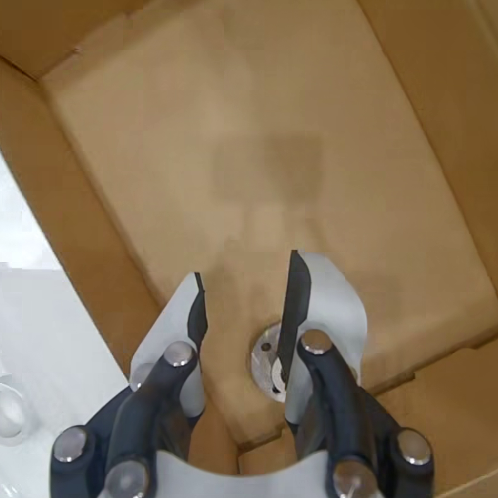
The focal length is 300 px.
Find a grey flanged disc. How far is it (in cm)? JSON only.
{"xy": [266, 367], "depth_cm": 20.6}
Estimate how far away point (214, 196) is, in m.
0.202
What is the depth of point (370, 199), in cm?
19.5
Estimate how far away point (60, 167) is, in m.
0.178
